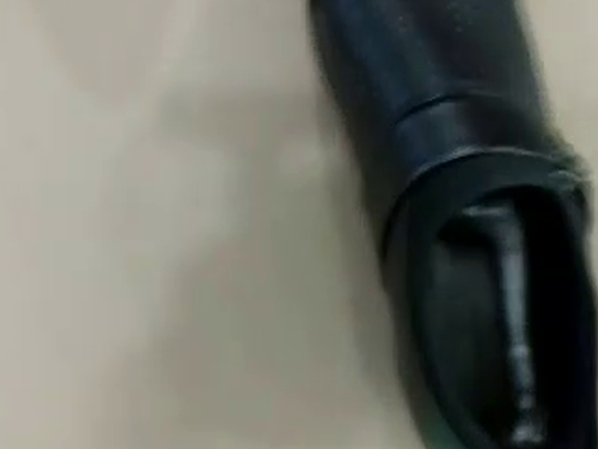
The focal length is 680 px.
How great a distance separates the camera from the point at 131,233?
0.28 metres

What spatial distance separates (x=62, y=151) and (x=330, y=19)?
122 mm

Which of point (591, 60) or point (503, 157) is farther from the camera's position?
point (591, 60)

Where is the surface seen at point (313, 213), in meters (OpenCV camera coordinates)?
(0.006, -0.005, 0.285)

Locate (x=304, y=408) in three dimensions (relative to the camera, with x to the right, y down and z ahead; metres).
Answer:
(0.002, 0.081, 0.293)

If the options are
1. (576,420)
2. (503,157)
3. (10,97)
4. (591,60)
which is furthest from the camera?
(591,60)

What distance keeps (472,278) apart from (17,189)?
188 millimetres

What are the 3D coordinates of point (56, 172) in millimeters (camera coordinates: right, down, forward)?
(-102, -24, 274)

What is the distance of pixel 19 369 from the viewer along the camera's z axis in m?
0.28

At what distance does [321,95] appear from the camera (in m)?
0.28

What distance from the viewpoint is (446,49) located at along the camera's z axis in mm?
220

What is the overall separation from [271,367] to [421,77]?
0.468 ft

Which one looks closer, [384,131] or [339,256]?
[384,131]

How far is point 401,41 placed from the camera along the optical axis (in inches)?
8.83

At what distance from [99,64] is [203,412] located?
0.16 meters

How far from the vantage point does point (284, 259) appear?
286 mm

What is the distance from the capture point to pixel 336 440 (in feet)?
0.97

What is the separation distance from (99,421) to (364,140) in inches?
6.68

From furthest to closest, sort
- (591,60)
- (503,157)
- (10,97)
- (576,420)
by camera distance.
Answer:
(591,60) > (10,97) > (576,420) > (503,157)

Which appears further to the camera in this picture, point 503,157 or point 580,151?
point 580,151

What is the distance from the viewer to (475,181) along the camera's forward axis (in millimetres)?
191

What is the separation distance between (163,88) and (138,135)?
2.1 centimetres

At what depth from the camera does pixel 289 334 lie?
0.948 ft
